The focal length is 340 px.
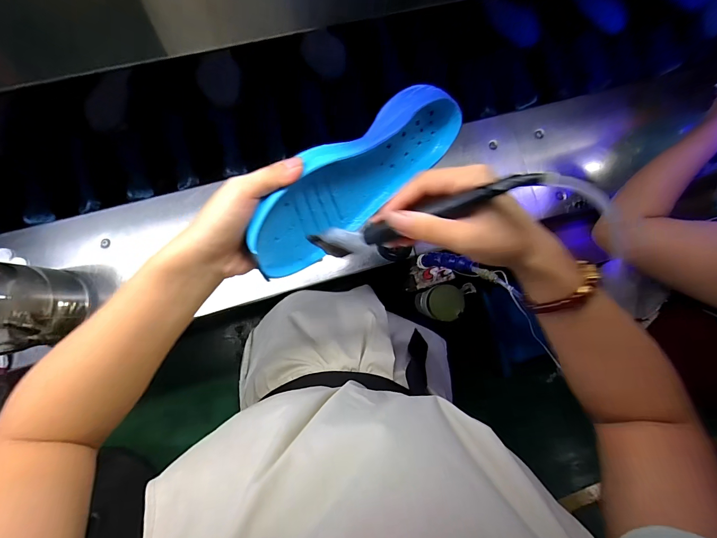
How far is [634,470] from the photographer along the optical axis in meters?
0.235

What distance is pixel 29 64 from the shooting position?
0.454 metres

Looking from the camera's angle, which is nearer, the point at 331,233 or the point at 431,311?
the point at 331,233

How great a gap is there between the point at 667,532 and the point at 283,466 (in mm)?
211

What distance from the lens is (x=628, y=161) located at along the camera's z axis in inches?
34.60

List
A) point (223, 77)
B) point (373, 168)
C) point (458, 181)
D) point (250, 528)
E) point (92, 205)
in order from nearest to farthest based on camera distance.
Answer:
1. point (250, 528)
2. point (458, 181)
3. point (373, 168)
4. point (223, 77)
5. point (92, 205)

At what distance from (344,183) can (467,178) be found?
134mm

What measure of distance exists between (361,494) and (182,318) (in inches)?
7.58

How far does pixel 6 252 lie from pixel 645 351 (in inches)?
35.69

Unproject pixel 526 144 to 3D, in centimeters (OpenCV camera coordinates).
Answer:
(36.8, -27.2, 73.3)

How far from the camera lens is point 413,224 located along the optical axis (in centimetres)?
23.2

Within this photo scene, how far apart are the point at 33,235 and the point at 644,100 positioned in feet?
4.435

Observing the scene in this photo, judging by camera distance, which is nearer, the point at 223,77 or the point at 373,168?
the point at 373,168

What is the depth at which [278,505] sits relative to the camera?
0.165m

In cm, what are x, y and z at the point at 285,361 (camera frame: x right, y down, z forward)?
(-8.9, 11.2, 40.5)

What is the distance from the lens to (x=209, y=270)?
26.1 centimetres

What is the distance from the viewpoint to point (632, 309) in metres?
0.712

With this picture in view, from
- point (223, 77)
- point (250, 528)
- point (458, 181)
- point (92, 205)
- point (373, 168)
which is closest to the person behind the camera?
point (250, 528)

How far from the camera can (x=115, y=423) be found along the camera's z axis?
28.0 cm

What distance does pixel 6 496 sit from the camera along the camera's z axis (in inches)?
7.68

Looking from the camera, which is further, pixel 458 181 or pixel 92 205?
pixel 92 205

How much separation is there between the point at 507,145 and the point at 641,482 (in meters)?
0.659

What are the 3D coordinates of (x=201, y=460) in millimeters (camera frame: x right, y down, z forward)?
(-106, 129, 226)
